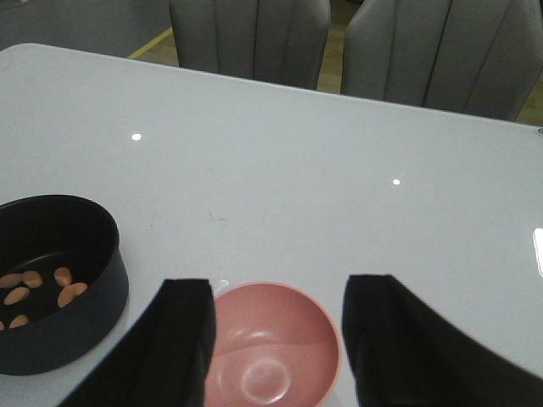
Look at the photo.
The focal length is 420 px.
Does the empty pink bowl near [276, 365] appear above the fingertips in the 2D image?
no
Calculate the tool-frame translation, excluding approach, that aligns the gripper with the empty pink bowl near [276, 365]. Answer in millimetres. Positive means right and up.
(2, -219)
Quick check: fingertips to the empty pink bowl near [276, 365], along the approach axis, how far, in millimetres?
214
